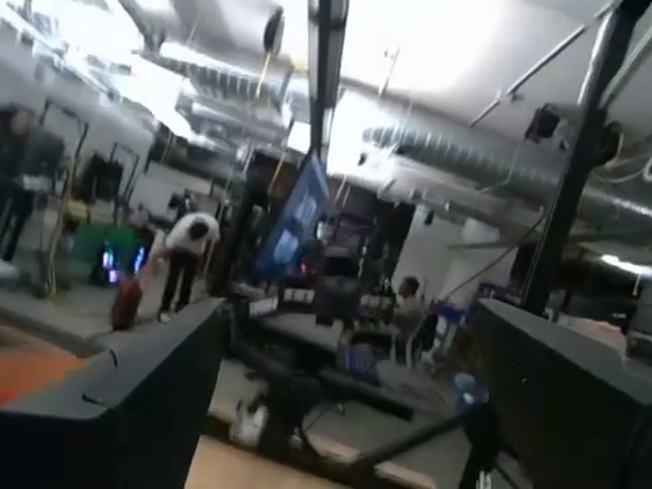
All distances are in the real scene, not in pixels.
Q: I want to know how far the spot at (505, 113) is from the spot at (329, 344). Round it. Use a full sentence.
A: In the real scene, the spot at (505, 113) and the spot at (329, 344) are separated by 3.2 meters, point to point.
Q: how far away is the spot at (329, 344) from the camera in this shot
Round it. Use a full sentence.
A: Relative to the camera, the spot at (329, 344) sits at a depth of 1.4 meters.
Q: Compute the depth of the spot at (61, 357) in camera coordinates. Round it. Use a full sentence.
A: Relative to the camera, the spot at (61, 357) sits at a depth of 0.6 meters.
